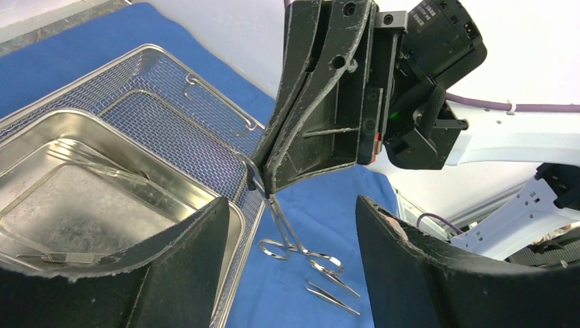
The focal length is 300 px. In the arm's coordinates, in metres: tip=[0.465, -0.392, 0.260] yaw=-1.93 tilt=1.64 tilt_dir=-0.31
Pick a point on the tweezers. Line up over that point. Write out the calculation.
Tweezers: at (317, 290)
Where the gripper would land: (151, 322)
Error right in the image ≈ 0.224 m
Error up in the image ≈ 0.085 m
Image right, in the arm's axes = (cos(yaw), sin(yaw)) = (cos(-1.93), sin(-1.93)) = (-0.352, -0.936)
Image up, in the arm's axes = (-sin(yaw), cos(yaw)) = (0.936, -0.352)
Move = error right × image right + error up × image up = 0.224 × (-0.352, -0.936) + 0.085 × (0.936, -0.352) = (0.001, -0.240) m
New position = tip + move = (0.465, -0.392) + (0.001, -0.240) = (0.466, -0.632) m
Length of the move = √(0.001² + (-0.240)²) = 0.240 m
Already lined up (within 0.02 m)? 0.240 ≥ 0.02, so no
